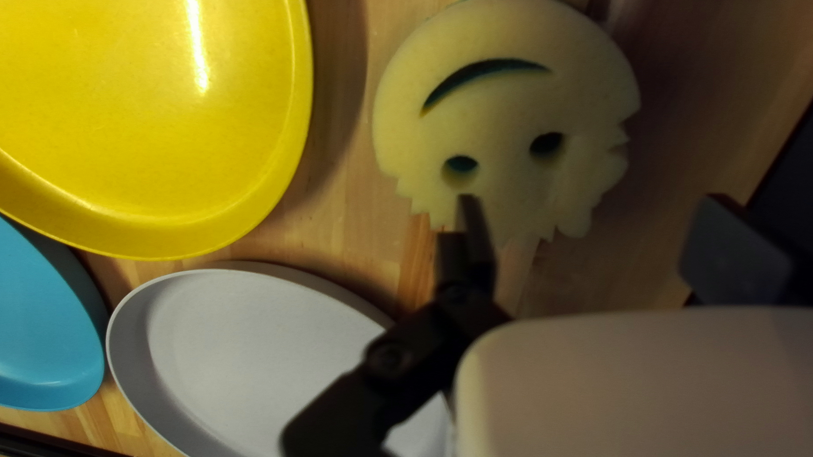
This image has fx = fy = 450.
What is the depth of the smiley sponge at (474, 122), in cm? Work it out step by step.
Actual span ≈ 9.0 cm
Edges: (372, 122), (621, 122)
Span in pixels = 621 − 372 = 249 px
Depth = focal length × actual span / span in pixels = 450 × 9.0 / 249 = 16.3 cm
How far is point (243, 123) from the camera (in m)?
0.23
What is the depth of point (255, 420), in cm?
36.9
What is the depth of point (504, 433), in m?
0.06
